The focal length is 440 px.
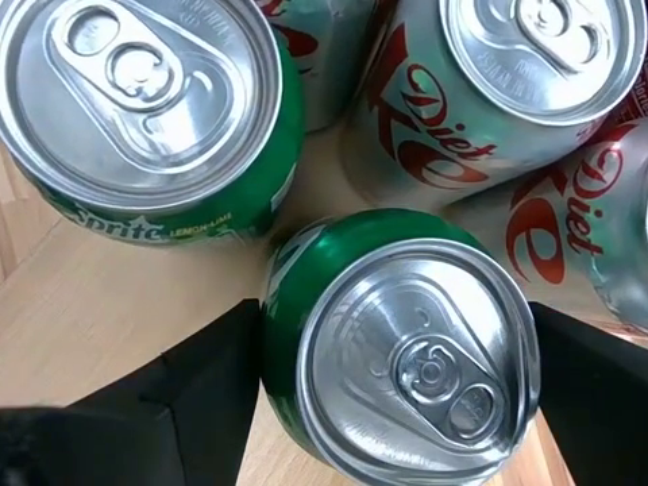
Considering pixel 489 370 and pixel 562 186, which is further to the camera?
pixel 562 186

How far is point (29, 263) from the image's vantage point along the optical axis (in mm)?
198

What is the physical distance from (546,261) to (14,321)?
21.2cm

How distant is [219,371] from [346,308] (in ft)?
0.081

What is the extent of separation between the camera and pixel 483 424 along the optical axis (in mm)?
82

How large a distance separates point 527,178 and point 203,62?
10.6 cm

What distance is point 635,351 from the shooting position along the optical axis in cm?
7.2

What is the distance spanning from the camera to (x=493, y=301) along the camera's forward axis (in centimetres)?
8.5

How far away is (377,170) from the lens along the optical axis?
0.547ft

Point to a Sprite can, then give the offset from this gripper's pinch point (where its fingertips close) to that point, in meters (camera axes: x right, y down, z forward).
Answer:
[138, 110], offset (-0.055, -0.043, -0.023)

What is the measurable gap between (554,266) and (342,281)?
0.258 ft

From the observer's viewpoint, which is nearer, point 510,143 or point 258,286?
point 510,143

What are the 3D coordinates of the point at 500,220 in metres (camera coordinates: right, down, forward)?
(0.064, -0.008, 0.153)

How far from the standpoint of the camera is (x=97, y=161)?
3.35 inches

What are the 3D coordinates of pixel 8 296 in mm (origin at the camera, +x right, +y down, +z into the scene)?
(-133, 23, 197)

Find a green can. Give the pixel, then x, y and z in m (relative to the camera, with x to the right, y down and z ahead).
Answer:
(402,353), at (0.015, 0.021, 0.082)

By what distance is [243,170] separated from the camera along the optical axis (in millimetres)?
87

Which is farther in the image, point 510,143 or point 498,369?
point 510,143

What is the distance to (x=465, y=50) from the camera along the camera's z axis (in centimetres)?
9.6
